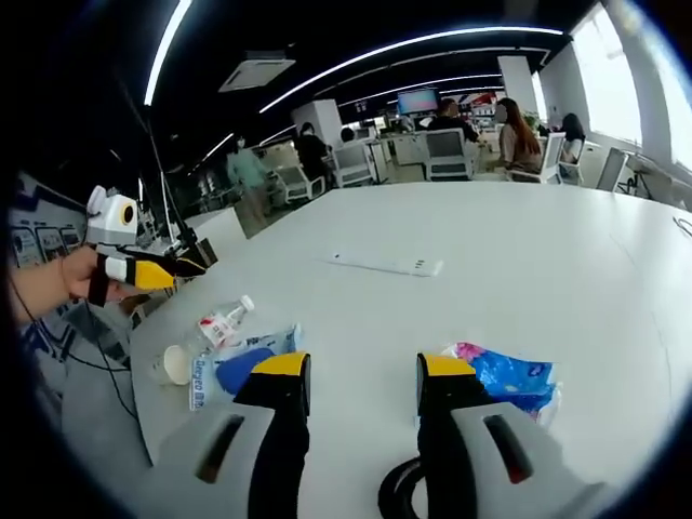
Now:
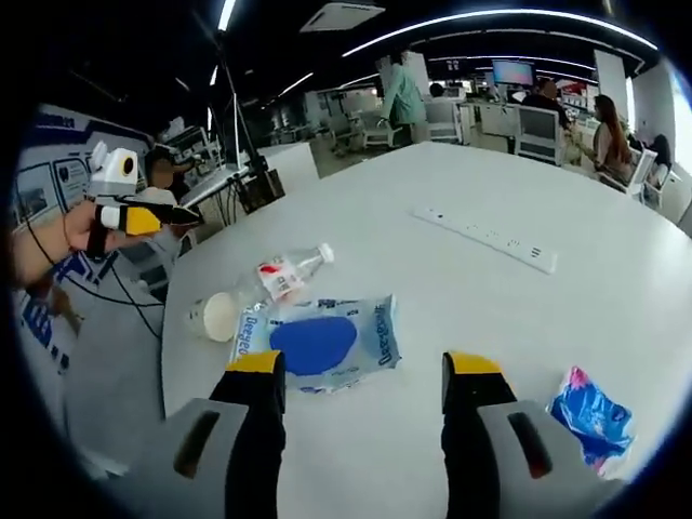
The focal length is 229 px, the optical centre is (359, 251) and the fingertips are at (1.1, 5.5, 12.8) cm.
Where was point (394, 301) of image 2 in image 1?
[298, 328]
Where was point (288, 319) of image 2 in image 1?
[226, 358]
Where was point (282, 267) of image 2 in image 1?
[215, 319]
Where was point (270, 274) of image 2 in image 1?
[207, 325]
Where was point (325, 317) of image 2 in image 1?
[253, 350]
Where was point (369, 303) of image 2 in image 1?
[281, 334]
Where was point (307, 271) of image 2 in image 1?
[235, 320]
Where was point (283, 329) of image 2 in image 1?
[224, 365]
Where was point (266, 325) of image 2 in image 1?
[212, 365]
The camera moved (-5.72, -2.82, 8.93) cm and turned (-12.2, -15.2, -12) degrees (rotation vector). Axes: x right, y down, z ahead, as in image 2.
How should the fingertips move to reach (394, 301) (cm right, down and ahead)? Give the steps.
In image 1: (298, 328)
Lens distortion: too large to triangulate
Depth ≈ 27.1 cm
Right of the camera ≈ 4.2 cm
Down from the camera ≈ 6.1 cm
From the fingertips = (right, down, depth) - fingertips = (4.2, 6.1, 27.1) - (1.1, 5.5, 12.8) = (3.1, 0.6, 14.3) cm
Between the fingers? no
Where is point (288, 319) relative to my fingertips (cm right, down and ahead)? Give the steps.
In image 1: (226, 358)
Lens distortion: too large to triangulate
Depth ≈ 28.8 cm
Right of the camera ≈ -9.6 cm
Down from the camera ≈ 9.2 cm
From the fingertips = (right, down, depth) - fingertips = (-9.6, 9.2, 28.8) - (1.1, 5.5, 12.8) = (-10.7, 3.7, 16.0) cm
Between the fingers? no
